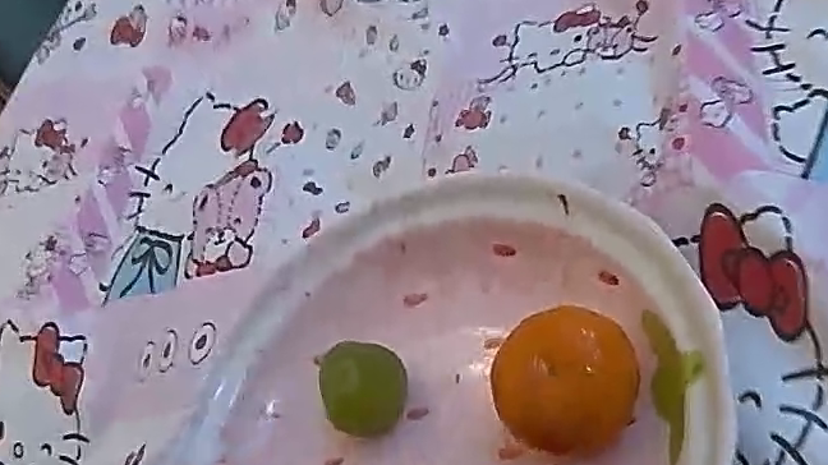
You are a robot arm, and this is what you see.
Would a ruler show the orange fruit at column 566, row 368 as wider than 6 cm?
No.
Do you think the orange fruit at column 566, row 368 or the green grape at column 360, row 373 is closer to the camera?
The orange fruit sits closer.
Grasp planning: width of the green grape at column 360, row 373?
About 3.0 cm, judging by the image.
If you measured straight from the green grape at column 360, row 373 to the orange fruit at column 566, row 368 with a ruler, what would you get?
Best guess: 7.7 cm.
